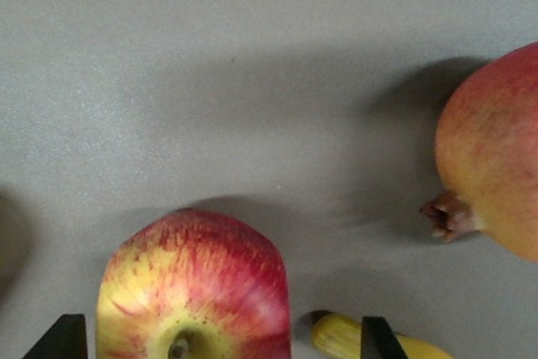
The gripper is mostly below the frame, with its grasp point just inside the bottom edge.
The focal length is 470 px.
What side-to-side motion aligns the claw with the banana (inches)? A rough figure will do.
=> right by 2 inches
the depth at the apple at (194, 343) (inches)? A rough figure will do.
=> around 6 inches
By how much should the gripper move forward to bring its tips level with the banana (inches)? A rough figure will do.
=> around 1 inch
